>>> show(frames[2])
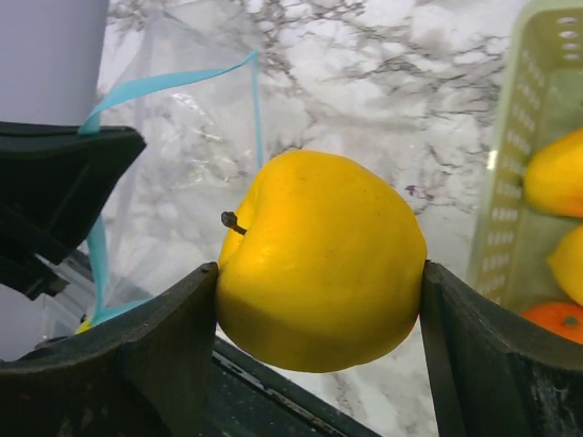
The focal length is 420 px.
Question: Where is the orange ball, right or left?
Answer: right

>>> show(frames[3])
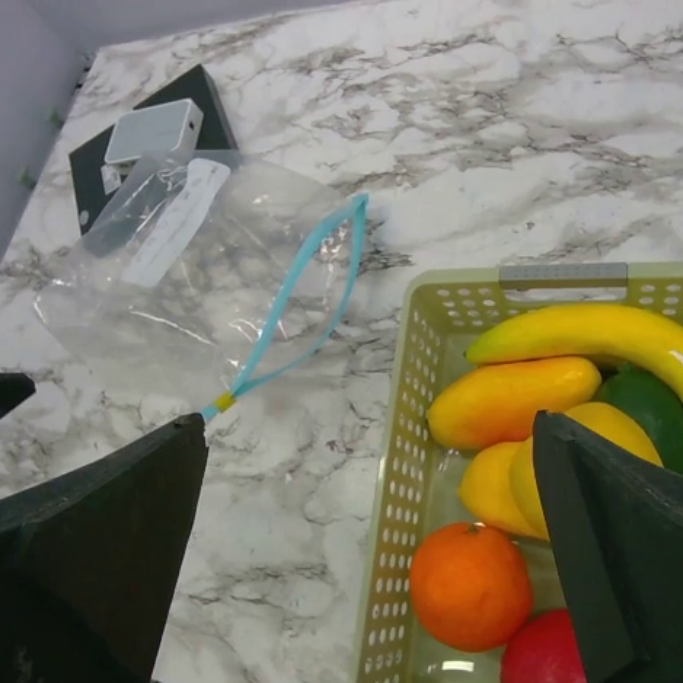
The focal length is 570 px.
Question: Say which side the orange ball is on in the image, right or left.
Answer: right

